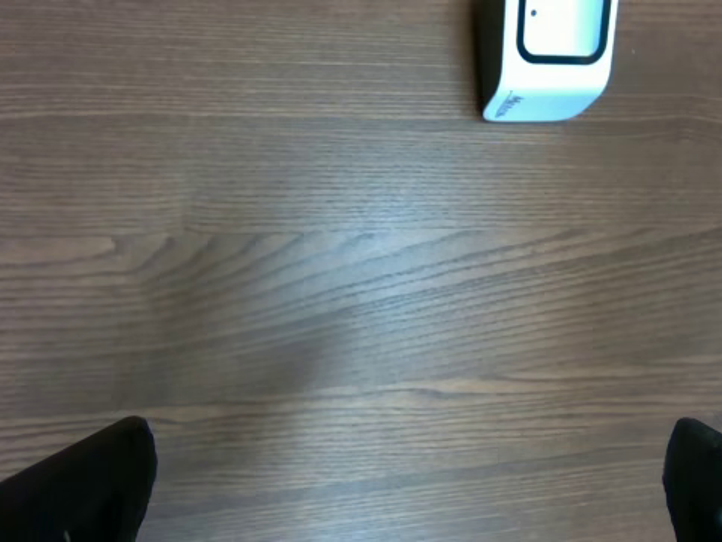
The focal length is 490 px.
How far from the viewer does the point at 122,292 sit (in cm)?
36.4

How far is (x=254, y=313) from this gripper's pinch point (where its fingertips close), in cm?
29.3

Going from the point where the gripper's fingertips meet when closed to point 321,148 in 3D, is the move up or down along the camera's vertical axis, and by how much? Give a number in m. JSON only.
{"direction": "up", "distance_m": 0.130}

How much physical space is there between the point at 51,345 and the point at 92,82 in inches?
7.46

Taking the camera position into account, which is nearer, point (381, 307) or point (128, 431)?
point (128, 431)

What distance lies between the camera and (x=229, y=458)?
36.8cm

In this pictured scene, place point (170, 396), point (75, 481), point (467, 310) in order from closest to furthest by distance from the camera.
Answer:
point (75, 481)
point (170, 396)
point (467, 310)

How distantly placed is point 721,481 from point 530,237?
35.5cm

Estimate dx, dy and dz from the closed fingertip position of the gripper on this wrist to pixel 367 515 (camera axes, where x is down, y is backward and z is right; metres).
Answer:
(0.156, -0.284, -0.002)

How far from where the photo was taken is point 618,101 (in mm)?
421

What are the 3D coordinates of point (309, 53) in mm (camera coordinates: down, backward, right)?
(-171, -388, -40)

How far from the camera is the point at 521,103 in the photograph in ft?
1.209

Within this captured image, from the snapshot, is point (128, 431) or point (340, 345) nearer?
point (128, 431)

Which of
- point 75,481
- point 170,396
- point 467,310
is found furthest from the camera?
point 467,310

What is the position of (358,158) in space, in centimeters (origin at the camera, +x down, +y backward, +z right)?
(-8.9, -38.9, -0.1)

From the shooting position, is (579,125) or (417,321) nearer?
(417,321)

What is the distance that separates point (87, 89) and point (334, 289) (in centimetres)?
22.8

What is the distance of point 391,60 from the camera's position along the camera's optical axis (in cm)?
39.6

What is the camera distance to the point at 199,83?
0.377m

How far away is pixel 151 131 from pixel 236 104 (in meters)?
0.065

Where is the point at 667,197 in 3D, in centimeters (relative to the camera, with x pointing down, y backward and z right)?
(-6.7, -42.3, 28.1)

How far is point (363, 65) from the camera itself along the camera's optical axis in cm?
39.3

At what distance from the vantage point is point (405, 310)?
38.9 centimetres

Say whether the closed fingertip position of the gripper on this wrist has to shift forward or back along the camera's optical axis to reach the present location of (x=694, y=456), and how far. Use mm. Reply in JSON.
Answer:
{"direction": "back", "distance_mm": 21}

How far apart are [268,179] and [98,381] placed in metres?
0.188

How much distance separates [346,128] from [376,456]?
10.19 inches

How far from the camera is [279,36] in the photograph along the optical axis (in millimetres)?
385
